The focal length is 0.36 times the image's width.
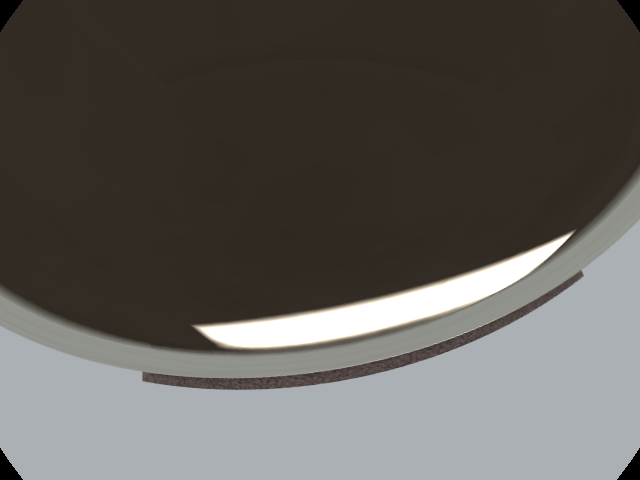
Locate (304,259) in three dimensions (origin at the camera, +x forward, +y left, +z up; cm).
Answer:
(21.4, 1.4, -1.8)

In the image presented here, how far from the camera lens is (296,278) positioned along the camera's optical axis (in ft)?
0.81

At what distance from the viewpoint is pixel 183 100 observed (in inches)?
3.02

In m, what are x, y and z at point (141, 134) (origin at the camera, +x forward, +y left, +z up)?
(0.083, 0.090, 0.053)

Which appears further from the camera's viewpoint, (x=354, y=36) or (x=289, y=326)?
(x=289, y=326)

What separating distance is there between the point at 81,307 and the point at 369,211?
0.54 meters

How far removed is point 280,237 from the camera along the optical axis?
17.9cm

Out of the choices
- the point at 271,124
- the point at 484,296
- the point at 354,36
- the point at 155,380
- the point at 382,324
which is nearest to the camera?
the point at 354,36

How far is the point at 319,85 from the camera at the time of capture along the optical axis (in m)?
0.09

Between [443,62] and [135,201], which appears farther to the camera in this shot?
[135,201]

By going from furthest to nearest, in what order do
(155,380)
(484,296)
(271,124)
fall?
(155,380)
(484,296)
(271,124)

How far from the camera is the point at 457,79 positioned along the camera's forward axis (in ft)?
0.27

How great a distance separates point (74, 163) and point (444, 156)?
0.777ft

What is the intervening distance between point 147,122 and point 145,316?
1.262ft

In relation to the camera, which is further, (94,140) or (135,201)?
(135,201)

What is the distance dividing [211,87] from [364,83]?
0.07m

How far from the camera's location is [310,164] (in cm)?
12.4

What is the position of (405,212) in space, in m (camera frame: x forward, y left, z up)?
(0.175, -0.069, 0.022)

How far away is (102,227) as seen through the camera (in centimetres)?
12.6

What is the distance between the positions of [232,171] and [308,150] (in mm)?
44

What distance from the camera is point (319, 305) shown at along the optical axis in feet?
1.14

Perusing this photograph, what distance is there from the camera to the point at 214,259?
0.19 meters

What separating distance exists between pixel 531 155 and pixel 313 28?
196 millimetres
